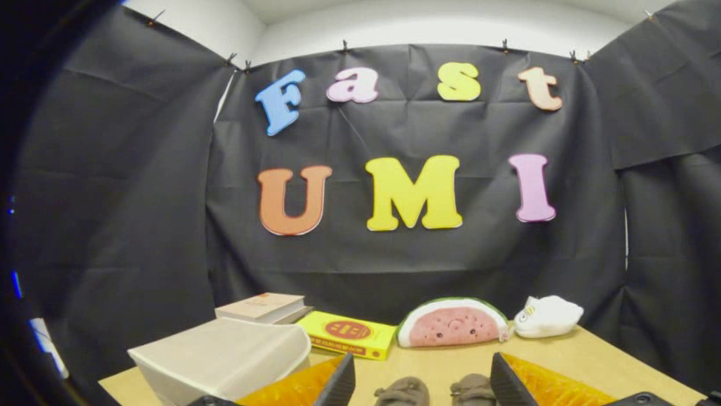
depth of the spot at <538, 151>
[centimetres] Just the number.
94
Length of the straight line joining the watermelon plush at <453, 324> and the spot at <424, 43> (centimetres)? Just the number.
144
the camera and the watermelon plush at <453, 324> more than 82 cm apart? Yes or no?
no
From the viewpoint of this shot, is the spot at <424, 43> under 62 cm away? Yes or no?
no
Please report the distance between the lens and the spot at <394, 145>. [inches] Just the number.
43
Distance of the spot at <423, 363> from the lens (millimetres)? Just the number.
548
